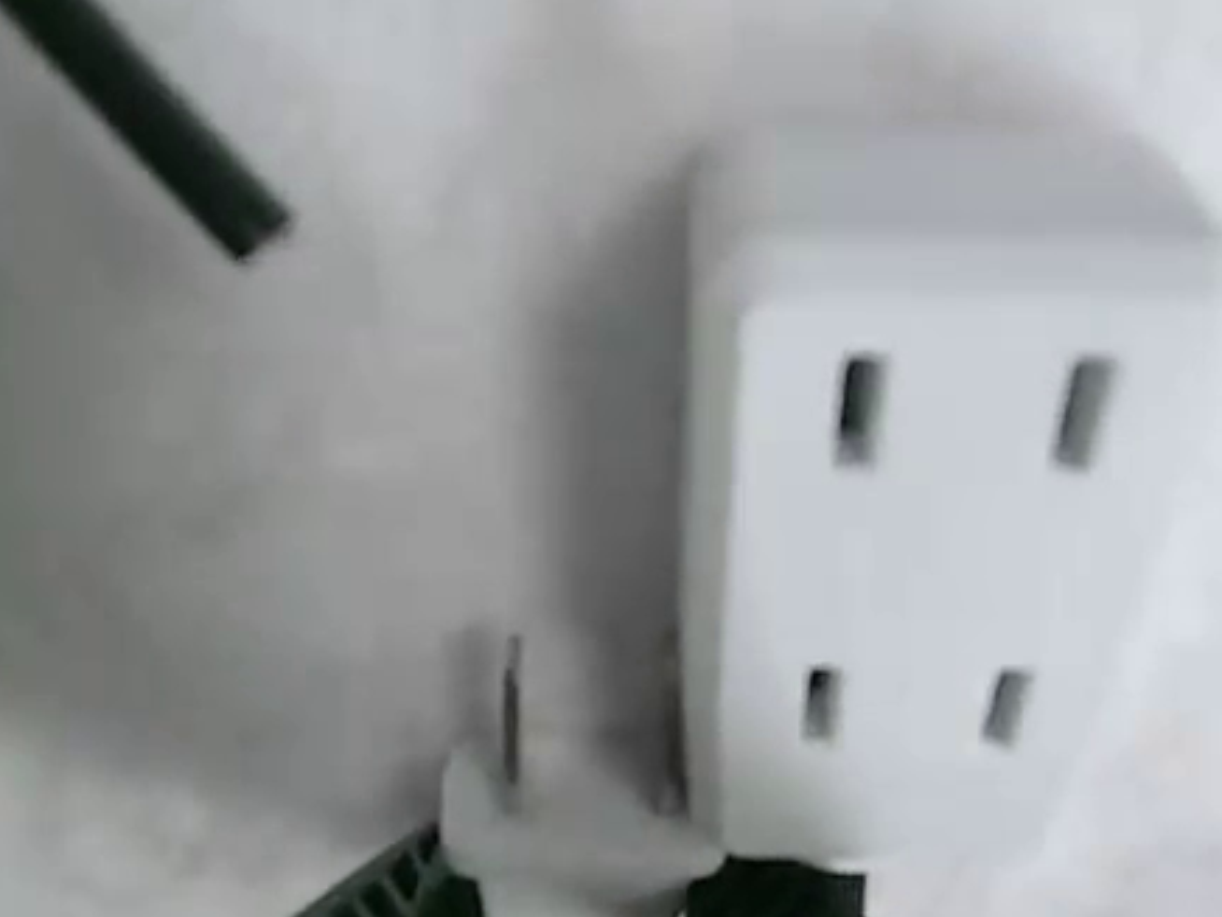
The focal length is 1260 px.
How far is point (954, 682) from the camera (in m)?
0.096
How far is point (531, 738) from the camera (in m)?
0.124
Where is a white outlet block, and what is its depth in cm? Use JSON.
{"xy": [948, 326], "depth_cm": 7.9}
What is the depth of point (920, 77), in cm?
8.9
